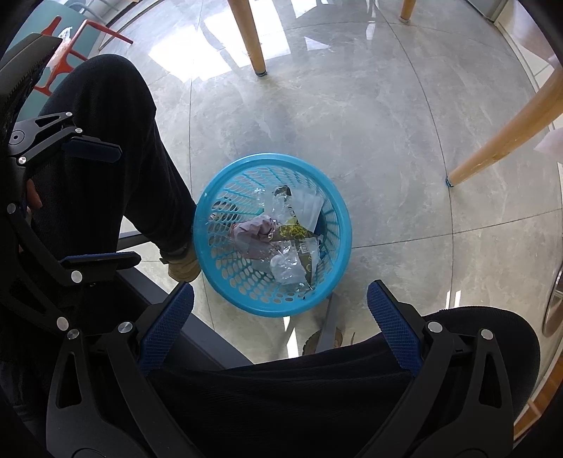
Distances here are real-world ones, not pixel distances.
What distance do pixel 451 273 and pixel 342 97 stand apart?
0.612 meters

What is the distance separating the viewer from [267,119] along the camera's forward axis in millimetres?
594

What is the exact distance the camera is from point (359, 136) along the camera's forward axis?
53.5 cm

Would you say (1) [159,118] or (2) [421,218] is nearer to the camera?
(2) [421,218]

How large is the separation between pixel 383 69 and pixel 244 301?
2.473 feet

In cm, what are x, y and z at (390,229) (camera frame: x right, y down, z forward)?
(29.5, 1.3, 52.6)

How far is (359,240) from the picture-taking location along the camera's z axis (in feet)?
1.791

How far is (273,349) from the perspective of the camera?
0.635m

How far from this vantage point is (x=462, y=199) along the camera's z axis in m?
0.466

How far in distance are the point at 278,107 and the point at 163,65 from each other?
655 mm

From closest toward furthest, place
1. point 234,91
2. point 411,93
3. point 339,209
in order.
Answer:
point 339,209, point 411,93, point 234,91

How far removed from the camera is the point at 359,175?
54.0 centimetres

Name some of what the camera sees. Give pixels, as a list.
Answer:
- red chair (67, 53)

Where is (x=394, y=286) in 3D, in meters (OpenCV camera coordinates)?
(0.319, 0.172, 0.525)

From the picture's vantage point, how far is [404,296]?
51.8 cm

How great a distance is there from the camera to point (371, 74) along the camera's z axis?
513mm

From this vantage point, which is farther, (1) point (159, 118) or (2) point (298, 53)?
(1) point (159, 118)

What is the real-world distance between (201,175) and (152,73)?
656 millimetres
